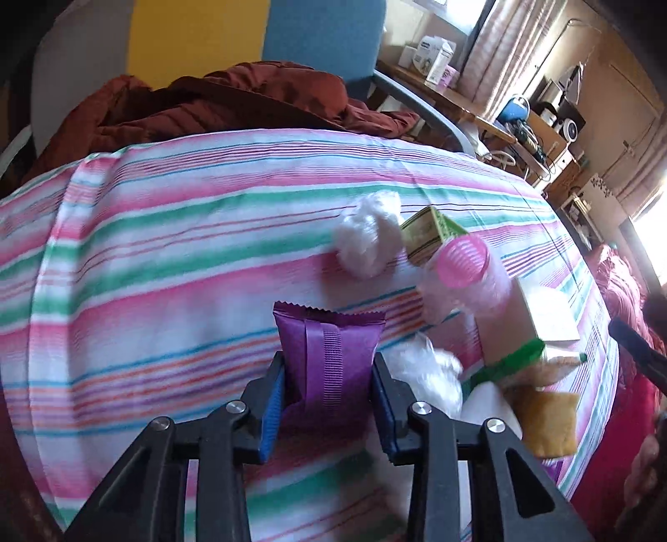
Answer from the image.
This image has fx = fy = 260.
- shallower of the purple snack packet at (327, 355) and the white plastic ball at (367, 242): the purple snack packet
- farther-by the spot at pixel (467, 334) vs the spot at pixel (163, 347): 0.062 meters
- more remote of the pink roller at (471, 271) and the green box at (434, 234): the green box
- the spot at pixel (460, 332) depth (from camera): 0.171 meters
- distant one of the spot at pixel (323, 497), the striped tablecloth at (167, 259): the striped tablecloth at (167, 259)
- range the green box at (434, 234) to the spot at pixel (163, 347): 0.169 meters
